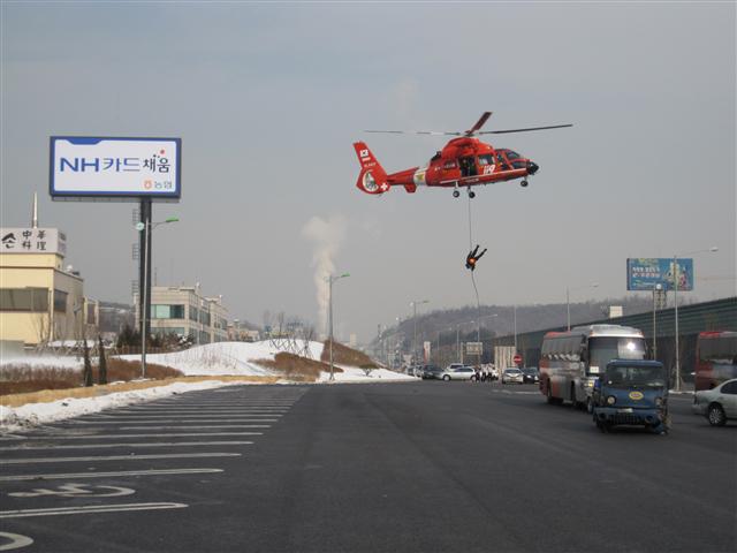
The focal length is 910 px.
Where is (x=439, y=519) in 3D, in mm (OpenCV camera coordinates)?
(801, 2742, 10242)

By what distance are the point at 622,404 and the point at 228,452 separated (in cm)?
1063

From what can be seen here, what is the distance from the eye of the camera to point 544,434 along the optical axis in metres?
22.1

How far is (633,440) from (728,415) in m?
6.08

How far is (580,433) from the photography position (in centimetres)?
2275

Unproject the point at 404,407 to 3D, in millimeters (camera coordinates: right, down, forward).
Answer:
(1368, 4931, 34156)

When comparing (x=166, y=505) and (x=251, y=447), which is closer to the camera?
(x=166, y=505)

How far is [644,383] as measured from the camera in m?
23.0

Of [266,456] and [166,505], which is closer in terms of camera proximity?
[166,505]

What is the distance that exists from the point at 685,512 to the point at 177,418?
1776cm

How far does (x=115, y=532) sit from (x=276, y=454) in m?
7.68

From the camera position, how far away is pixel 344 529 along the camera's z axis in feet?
31.5

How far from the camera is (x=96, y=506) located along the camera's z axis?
10914mm

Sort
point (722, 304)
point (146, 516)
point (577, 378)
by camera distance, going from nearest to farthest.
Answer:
point (146, 516)
point (577, 378)
point (722, 304)

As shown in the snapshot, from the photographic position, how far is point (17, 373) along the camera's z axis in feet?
158

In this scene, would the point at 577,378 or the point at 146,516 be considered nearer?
the point at 146,516

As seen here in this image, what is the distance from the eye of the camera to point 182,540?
8.92 m

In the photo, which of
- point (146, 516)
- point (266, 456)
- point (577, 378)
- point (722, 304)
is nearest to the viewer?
point (146, 516)

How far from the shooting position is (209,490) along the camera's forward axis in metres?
12.3

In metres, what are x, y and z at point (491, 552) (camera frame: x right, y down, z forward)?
(1.15, 2.59, 8.51)

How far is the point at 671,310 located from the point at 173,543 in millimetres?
74398

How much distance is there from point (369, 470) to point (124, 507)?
4.78 m

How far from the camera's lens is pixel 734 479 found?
1416 centimetres
